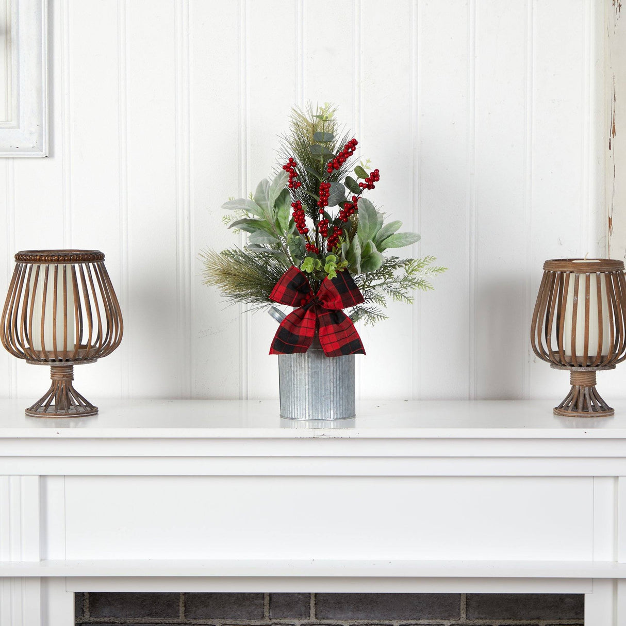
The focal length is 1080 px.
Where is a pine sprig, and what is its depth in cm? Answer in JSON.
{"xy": [305, 155], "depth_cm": 175.2}
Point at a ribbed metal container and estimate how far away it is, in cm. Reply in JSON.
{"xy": [316, 385], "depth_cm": 175.5}
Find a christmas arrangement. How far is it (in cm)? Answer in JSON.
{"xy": [318, 243], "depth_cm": 175.5}
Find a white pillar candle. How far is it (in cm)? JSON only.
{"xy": [582, 319], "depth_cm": 176.0}
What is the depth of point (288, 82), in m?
1.982
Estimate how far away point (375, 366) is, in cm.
201.2
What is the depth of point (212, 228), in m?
2.002
